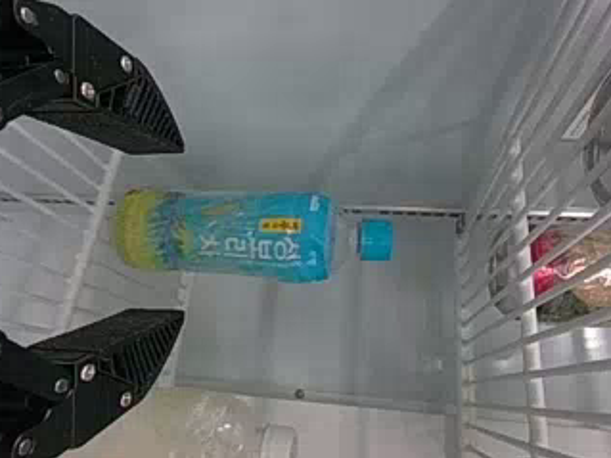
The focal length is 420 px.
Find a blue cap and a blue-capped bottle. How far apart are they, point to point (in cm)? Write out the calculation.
Blue cap: at (376, 238), depth: about 28.7 cm
Blue-capped bottle: at (274, 234), depth: about 28.1 cm
Offset across the image: about 6.9 cm
Depth offset = 28.7 - 28.1 = 0.6 cm
Straight-line distance = sqrt(offset across the image^2 + depth offset^2) = sqrt(6.9^2 + 0.6^2) = 6.9 cm
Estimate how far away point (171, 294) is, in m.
0.420
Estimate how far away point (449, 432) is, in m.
0.371
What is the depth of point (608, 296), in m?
0.248
